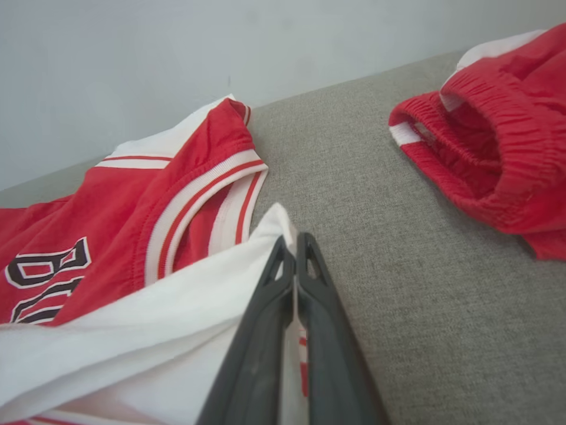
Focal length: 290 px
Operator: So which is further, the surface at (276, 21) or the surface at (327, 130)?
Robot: The surface at (276, 21).
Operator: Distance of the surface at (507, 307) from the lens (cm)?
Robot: 10.3 centimetres.
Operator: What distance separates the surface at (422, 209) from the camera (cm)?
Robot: 14.2 centimetres.
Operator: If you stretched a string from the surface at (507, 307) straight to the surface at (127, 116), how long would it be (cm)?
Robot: 56.3 centimetres.
